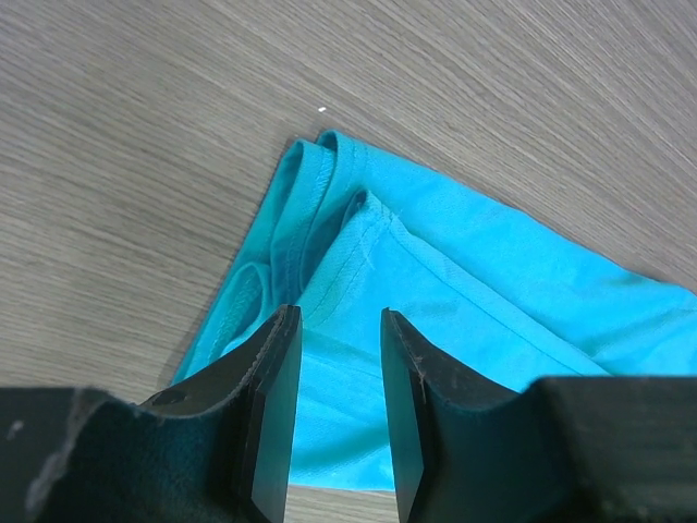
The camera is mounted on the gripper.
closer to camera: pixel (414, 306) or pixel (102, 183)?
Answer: That's pixel (102, 183).
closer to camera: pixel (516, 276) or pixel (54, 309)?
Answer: That's pixel (54, 309).
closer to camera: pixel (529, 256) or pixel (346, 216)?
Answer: That's pixel (346, 216).
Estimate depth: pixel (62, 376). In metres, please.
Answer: About 0.190 metres.
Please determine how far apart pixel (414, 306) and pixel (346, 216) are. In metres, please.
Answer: Best guess: 0.060 metres.
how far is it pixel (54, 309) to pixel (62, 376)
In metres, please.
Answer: About 0.031 metres apart.
